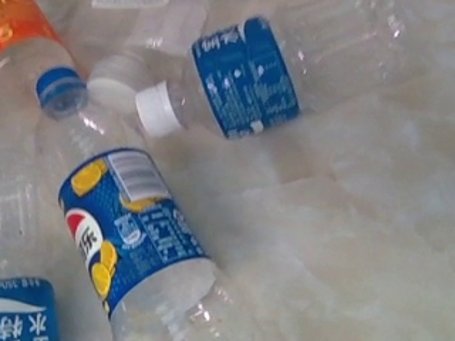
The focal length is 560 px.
[request] If an object at the centre and the orange-label bottle at <4, 17> were listed from right to left, would the orange-label bottle at <4, 17> be listed after or before the centre object? Return JSON.
[reply] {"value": "after"}
[request] To help a person at the camera spot the orange-label bottle at <4, 17>, should I tell them it's left or right of the blue-labelled bottle at <258, 73>? Return JSON.
[reply] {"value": "left"}
[request] Suppose this picture is shown in an ordinary, unmirrored preview. Does the white cap at <159, 120> appear on the left or right side of the blue-labelled bottle at <258, 73>? Return JSON.
[reply] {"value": "left"}
[request] The white cap at <159, 120> would vanish from the frame earliest under a pan in which direction, right or left? Return JSON.
[reply] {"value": "right"}
